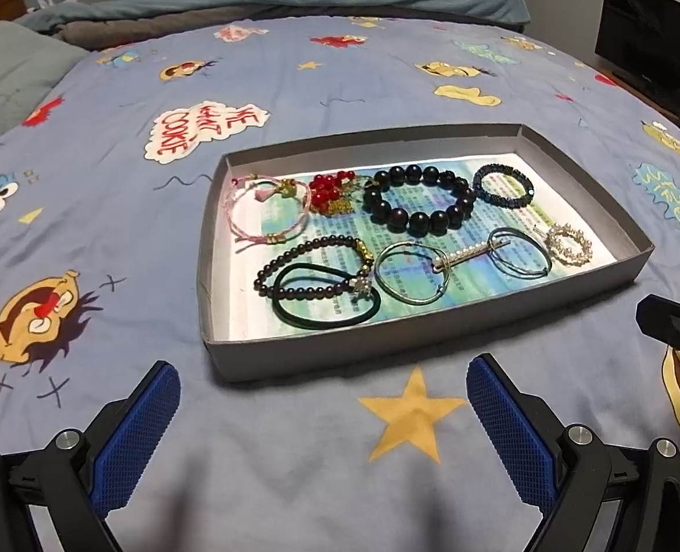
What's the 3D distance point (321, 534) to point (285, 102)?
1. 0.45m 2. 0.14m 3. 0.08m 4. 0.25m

1

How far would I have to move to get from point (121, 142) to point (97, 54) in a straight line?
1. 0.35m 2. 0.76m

2

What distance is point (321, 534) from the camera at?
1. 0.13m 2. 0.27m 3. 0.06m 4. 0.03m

1

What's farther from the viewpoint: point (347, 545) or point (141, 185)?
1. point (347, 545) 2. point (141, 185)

2

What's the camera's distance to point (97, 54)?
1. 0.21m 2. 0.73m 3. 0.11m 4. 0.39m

2

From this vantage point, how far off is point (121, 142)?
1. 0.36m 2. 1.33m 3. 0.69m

1

